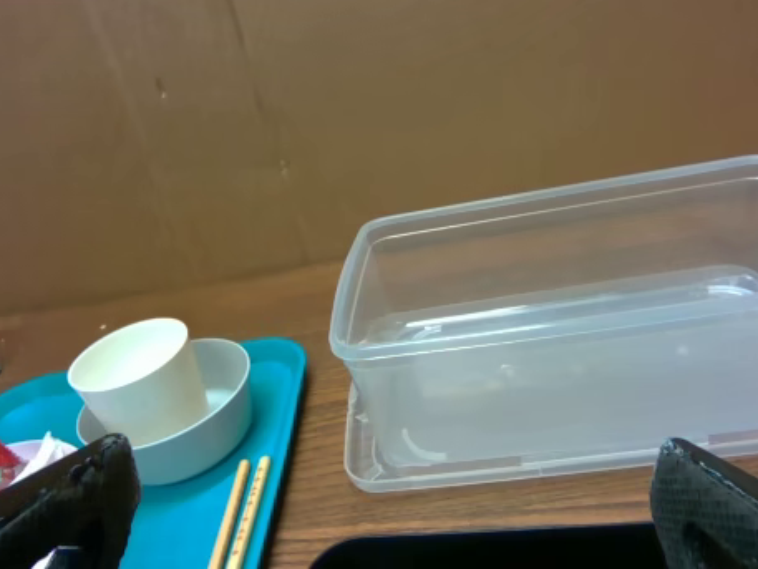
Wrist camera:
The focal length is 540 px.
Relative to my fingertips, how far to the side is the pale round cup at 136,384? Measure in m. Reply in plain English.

Seen from the wrist camera, the pale round cup at 136,384 is offset from the fingertips by 0.153 m left.

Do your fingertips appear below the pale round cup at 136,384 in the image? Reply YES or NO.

YES.

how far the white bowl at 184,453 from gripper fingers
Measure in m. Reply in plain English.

Straight-line range from the fingertips to the white bowl at 184,453: 0.287 m.

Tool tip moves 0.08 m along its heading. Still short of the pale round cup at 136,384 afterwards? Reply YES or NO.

YES

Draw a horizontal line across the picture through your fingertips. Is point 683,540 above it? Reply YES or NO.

NO.

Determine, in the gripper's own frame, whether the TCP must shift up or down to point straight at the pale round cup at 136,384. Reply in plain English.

To aim directly at the pale round cup at 136,384, the end effector must shift, in its own frame, down.

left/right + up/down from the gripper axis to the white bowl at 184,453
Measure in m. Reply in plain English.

To center the white bowl at 184,453 on the tool axis, the gripper moves 0.131 m left and 0.175 m down.

